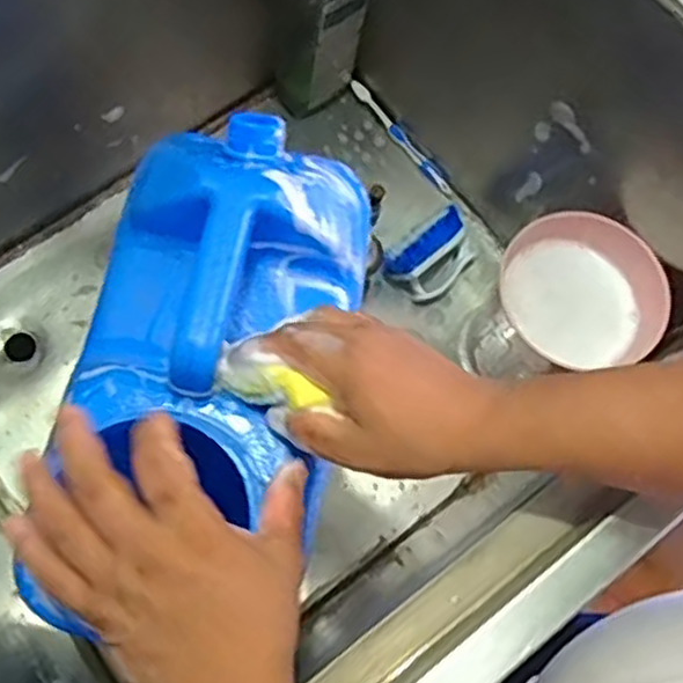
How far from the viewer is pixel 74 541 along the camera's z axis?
34.2 cm

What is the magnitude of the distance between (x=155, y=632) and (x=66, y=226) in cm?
63.9

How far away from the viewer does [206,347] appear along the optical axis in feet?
1.40

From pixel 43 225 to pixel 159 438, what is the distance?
0.56m

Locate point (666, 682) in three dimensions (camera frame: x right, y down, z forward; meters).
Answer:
(0.127, 0.136, 0.328)

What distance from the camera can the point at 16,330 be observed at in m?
0.82

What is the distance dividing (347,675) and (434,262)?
526 millimetres

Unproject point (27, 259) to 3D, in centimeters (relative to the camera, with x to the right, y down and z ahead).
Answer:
(-35.2, -8.9, 83.8)

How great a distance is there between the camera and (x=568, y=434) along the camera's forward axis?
0.37 meters

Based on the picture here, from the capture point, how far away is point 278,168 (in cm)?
47.7

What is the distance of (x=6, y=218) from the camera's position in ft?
2.64

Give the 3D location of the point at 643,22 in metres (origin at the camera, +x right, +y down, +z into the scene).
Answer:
(0.213, -0.230, 0.595)

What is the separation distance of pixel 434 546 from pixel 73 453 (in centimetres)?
52.3

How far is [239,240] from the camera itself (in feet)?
1.43

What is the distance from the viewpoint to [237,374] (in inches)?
17.04

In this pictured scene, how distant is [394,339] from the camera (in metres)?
0.42
